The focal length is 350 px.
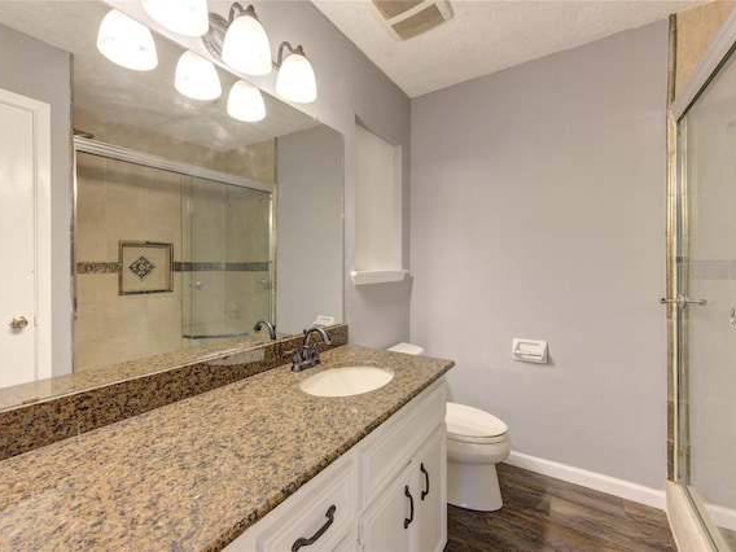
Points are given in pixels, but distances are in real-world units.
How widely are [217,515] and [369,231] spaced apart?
1788mm

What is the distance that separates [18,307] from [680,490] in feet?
8.51

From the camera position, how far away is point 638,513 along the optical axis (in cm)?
175

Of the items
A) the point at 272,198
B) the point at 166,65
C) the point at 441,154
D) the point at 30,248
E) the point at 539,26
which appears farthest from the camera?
the point at 441,154

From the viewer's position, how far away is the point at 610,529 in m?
1.64

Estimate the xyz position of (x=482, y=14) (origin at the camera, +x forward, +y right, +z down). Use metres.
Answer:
(1.68, 0.54, -1.25)

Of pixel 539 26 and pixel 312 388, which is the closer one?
pixel 312 388

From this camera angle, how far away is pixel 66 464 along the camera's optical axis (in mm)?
658

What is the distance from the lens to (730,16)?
3.93 feet

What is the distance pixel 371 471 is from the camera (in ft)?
3.04

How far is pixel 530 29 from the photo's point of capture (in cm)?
181

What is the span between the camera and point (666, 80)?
1.77 m

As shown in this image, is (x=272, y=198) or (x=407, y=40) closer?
(x=272, y=198)

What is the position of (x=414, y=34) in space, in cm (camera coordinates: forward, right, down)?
(174, 22, -121)

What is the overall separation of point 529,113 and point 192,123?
6.13ft

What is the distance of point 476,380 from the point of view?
226 cm

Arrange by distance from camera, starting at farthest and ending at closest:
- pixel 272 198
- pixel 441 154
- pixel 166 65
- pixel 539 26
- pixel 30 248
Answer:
pixel 441 154, pixel 539 26, pixel 272 198, pixel 166 65, pixel 30 248

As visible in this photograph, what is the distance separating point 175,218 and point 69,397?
54cm

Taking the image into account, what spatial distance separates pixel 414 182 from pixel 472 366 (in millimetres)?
1313

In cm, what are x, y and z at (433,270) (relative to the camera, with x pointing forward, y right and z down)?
(240, 44, -4)

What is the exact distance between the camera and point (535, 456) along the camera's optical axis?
2.09 metres

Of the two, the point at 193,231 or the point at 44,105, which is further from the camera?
the point at 193,231

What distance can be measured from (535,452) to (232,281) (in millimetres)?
1984
